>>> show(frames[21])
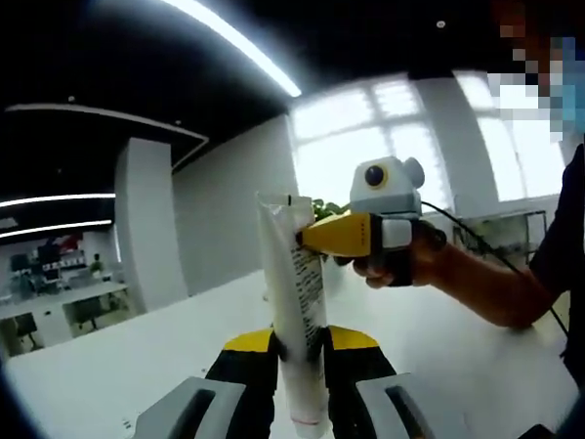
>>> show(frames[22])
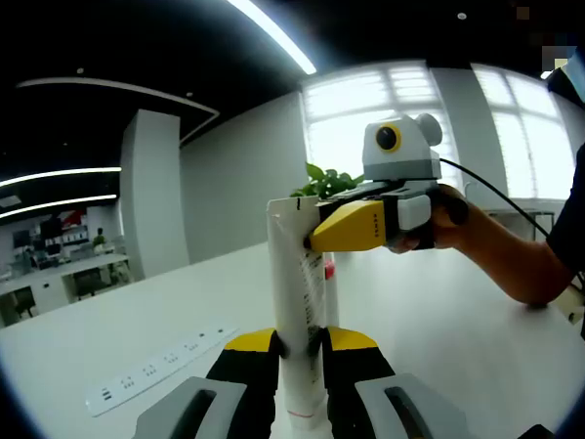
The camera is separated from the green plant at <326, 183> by eight hundred thirty-six millimetres.
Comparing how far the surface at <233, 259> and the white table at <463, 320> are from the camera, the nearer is the white table at <463, 320>.
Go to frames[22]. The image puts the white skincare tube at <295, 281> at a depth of ninety-seven millimetres.
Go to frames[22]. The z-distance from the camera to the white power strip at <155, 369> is one hundred eighty-three millimetres.
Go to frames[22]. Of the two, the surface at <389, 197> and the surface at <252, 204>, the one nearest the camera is the surface at <389, 197>.
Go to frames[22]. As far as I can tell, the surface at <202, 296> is four hundred seventy-two millimetres from the camera.
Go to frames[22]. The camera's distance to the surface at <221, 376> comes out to fifty-nine millimetres.
